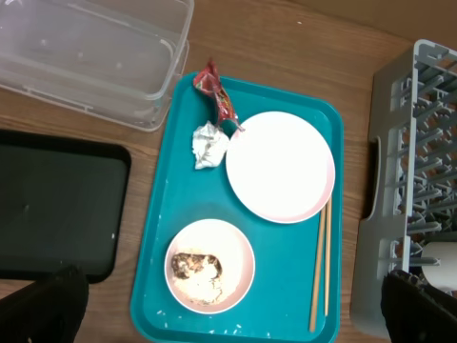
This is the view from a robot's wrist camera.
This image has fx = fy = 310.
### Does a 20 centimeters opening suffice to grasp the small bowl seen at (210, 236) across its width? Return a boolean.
True

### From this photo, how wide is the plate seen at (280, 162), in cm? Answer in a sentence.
Measured across, the plate seen at (280, 162) comes to 18.6 centimeters.

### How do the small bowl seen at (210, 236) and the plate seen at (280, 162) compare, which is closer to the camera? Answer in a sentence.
Out of the small bowl seen at (210, 236) and the plate seen at (280, 162), closest to the camera is the small bowl.

